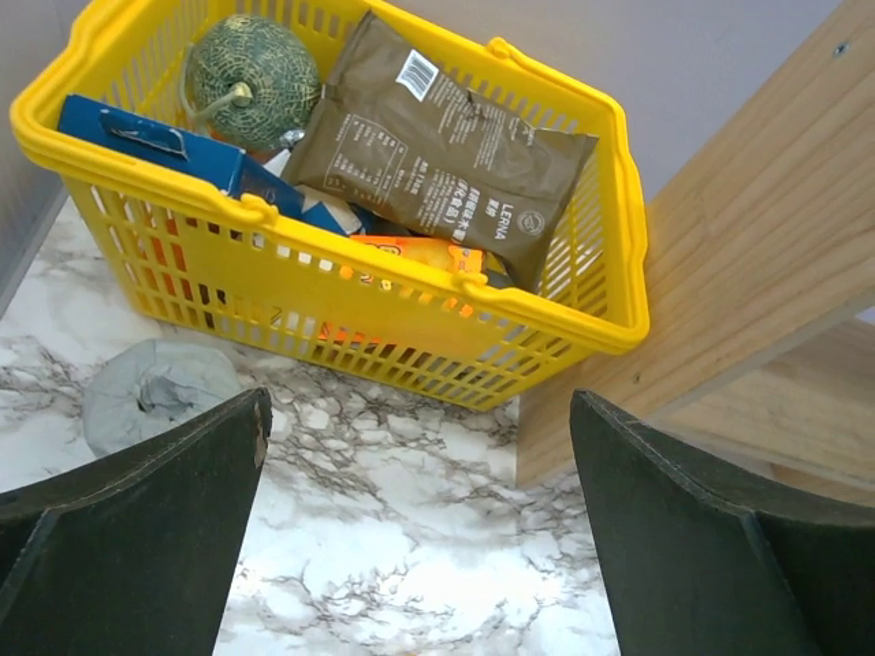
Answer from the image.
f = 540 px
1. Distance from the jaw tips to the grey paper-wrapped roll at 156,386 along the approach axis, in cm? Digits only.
14
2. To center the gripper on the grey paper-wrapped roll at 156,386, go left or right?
left
